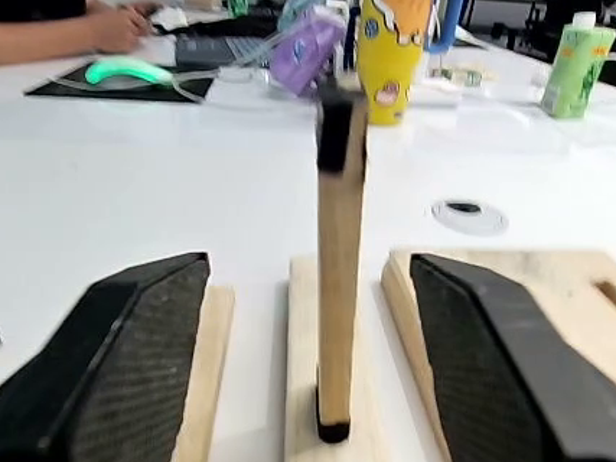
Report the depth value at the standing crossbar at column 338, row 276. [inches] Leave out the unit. 4.3
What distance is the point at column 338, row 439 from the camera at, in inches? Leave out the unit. 5.8
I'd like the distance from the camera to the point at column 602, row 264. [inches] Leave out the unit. 10.1
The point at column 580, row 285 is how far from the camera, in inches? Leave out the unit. 9.3
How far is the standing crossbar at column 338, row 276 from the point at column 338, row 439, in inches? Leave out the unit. 2.8
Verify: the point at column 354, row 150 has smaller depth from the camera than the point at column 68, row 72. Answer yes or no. yes
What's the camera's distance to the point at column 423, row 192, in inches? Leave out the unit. 15.3
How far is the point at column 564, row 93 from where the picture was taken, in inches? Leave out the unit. 24.9
